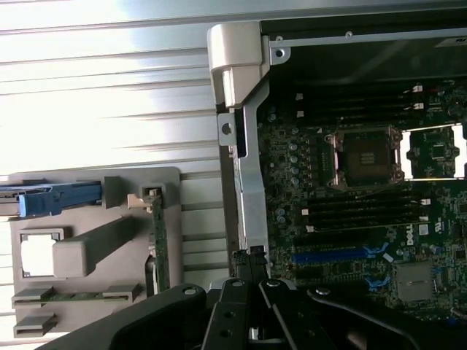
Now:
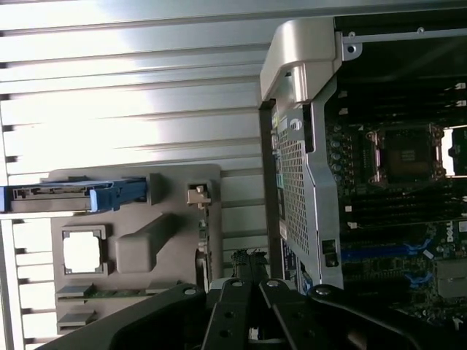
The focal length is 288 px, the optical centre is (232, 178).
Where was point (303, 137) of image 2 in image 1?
[235, 142]
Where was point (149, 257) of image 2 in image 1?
[85, 262]
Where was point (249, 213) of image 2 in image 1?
[209, 216]
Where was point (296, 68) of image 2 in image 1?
[226, 72]
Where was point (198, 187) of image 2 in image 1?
[151, 191]
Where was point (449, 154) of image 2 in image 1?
[408, 157]
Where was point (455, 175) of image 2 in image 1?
[413, 178]
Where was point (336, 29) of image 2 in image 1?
[263, 33]
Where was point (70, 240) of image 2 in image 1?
[27, 244]
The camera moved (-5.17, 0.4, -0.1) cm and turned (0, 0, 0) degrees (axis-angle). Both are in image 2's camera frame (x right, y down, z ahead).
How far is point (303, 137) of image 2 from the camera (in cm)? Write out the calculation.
Match in image 1: (235, 142)
Lens distortion: small
Corrected for the turn = (235, 142) rotated by (0, 0, 0) degrees = (235, 142)
Disparity in x = 235 - 303 = -68 px
Pixels from centre = 235 - 232 = 3 px
Depth = (focal length × move right - pixels from centre × move ahead) / disparity = (288 × (-5.17) - 3 × (-0.1)) / (-68) = (-1488.96 - (-0.3)) / (-68) = -1488.66 / (-68) = 21.9 cm
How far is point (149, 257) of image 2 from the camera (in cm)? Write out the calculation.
Match in image 1: (85, 262)
Lens distortion: small
Corrected for the turn = (85, 262) rotated by (0, 0, 0) degrees = (85, 262)
Disparity in x = 85 - 149 = -64 px
Pixels from centre = 85 - 232 = -147 px
Depth = (focal length × move right - pixels from centre × move ahead) / disparity = (288 × (-5.17) - (-147) × (-0.1)) / (-64) = (-1488.96 - 14.7) / (-64) = -1503.66 / (-64) = 23.5 cm
